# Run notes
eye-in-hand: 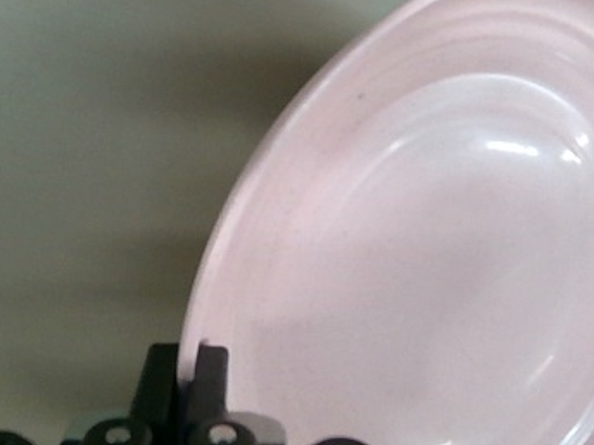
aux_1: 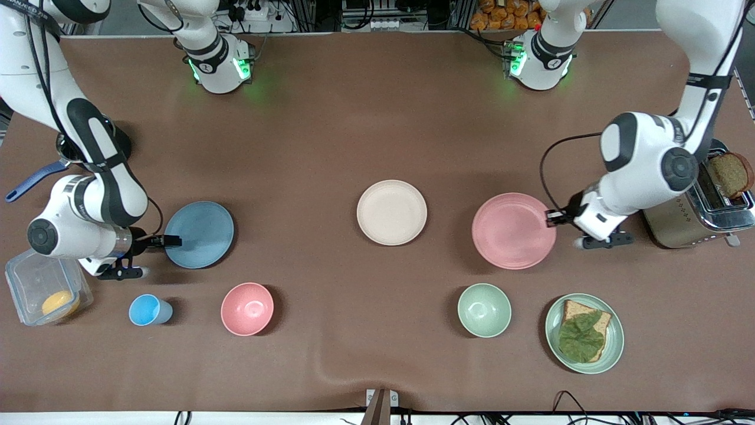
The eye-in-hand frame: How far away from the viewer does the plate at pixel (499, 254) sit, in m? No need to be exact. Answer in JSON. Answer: {"answer_m": 0.22}
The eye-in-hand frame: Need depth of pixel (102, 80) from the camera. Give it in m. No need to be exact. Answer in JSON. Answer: {"answer_m": 0.26}
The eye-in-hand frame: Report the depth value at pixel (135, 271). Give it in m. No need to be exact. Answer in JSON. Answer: {"answer_m": 0.29}
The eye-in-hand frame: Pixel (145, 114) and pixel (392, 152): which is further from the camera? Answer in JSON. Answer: {"answer": "pixel (145, 114)"}
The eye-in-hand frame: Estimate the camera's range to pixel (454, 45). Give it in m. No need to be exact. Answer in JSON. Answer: {"answer_m": 0.18}
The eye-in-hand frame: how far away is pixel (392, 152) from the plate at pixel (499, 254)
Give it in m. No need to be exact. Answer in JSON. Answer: {"answer_m": 0.05}
